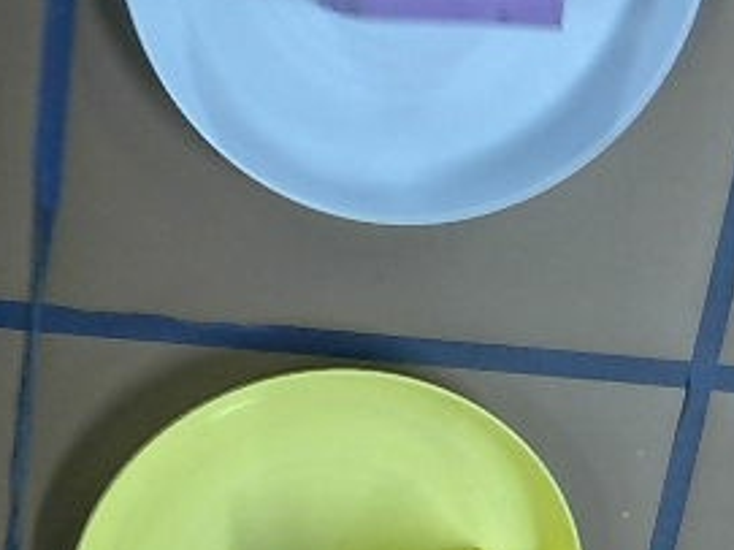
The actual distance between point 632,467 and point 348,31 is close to 195 millimetres.
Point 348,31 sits 407 millimetres from the camera.
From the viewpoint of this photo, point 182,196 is 417 millimetres away.
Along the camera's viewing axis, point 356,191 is 419 millimetres out.
